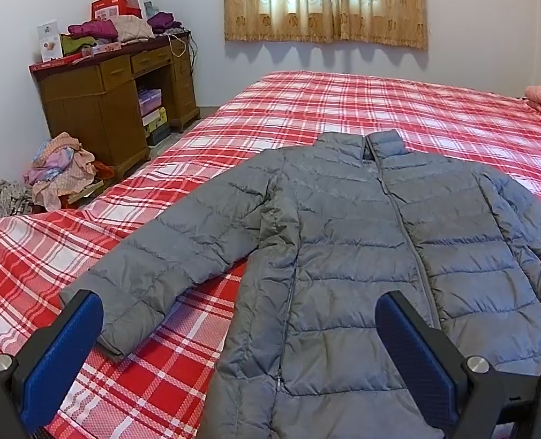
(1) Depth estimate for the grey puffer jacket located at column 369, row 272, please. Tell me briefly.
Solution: Roughly 40.3 cm.
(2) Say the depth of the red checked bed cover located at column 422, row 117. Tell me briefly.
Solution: Somewhere near 96.8 cm.
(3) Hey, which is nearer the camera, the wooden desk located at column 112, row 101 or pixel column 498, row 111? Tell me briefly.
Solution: pixel column 498, row 111
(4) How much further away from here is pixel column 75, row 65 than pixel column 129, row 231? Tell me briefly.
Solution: 92.6 cm.
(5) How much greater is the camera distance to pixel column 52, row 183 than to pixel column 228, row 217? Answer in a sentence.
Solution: It's 103.4 cm deeper.
